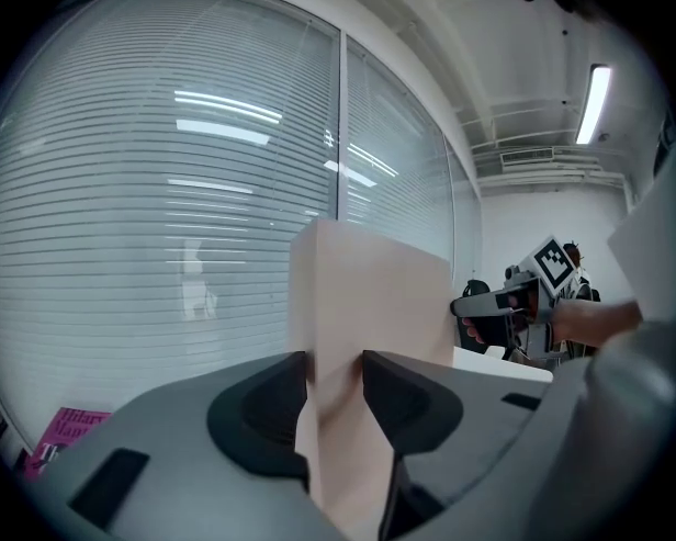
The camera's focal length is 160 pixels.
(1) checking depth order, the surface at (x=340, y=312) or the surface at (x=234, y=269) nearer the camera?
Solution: surface at (x=340, y=312)
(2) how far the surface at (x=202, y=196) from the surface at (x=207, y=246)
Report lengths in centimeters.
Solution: 9.5
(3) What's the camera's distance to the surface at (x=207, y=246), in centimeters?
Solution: 26.0
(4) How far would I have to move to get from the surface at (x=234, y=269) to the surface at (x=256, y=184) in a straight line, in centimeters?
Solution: 18.2
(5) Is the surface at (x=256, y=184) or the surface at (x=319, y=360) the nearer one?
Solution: surface at (x=319, y=360)
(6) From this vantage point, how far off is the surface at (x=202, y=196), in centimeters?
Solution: 24.4
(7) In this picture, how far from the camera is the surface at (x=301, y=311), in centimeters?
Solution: 10.7
